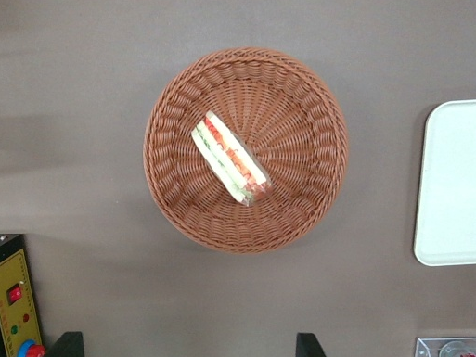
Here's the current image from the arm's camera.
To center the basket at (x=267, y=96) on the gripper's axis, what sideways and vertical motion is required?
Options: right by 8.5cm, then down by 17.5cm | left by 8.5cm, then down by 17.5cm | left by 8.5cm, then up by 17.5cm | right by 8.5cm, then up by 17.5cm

right by 8.5cm, then up by 17.5cm

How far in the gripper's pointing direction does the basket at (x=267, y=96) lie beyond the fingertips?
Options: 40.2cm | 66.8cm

40.2cm

